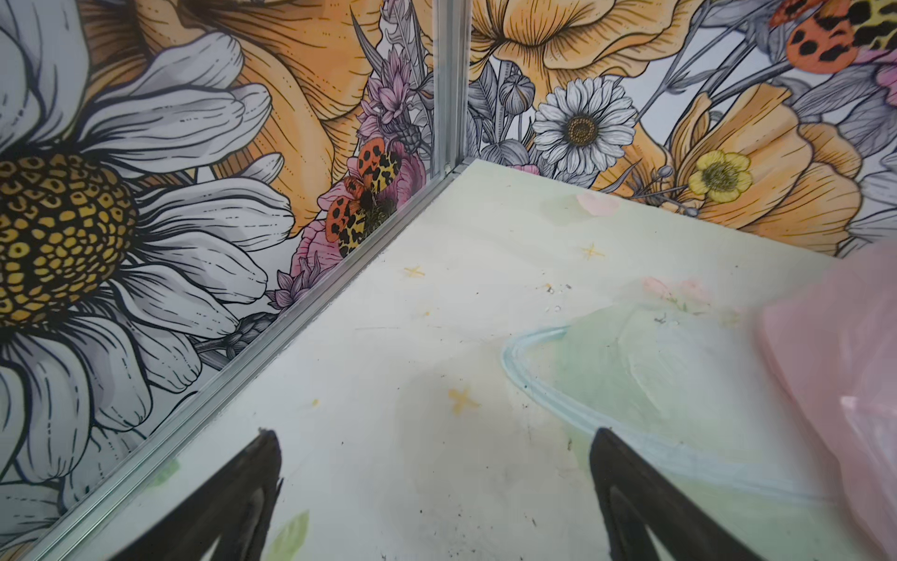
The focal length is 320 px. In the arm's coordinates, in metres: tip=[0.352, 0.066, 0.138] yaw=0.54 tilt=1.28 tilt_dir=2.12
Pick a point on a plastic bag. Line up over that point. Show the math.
Plastic bag: pixel (808, 335)
Going straight down, the gripper lands at: (441, 539)
Gap right in the picture ~ 0.296 m
Gap up in the picture ~ 0.115 m
Picture right, in the arm's axes = (cos(yaw), sin(yaw)) = (cos(0.54), sin(0.54)) = (0.858, 0.514)
Picture up, in the arm's axes = (-sin(yaw), cos(yaw)) = (-0.514, 0.858)
Move = gap right * picture right + gap up * picture up = 0.296 * (0.858, 0.514) + 0.115 * (-0.514, 0.858) = (0.195, 0.251) m
New position = tip + move = (0.352, 0.066) + (0.195, 0.251) = (0.547, 0.317) m
Length of the move = sqrt(0.195**2 + 0.251**2) = 0.318 m
Lined up to begin with (within 0.02 m)? 0.318 >= 0.02, so no
